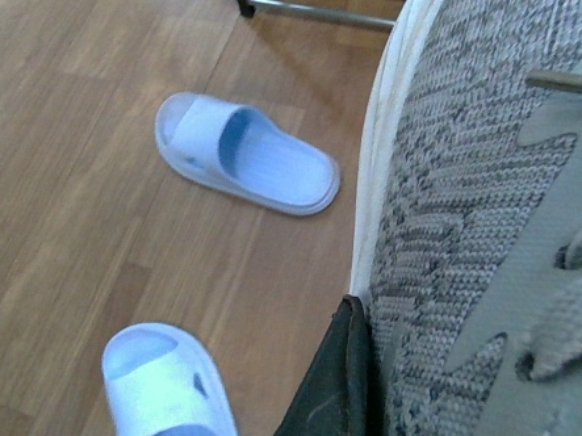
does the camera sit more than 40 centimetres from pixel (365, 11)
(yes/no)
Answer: Yes.
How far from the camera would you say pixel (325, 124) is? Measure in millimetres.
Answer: 683 millimetres.
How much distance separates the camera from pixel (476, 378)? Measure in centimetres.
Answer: 6.3 centimetres.
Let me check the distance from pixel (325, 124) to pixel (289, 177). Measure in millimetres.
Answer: 97 millimetres.
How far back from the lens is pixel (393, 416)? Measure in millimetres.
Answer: 71 millimetres.
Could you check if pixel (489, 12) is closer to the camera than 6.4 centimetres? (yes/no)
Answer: No.
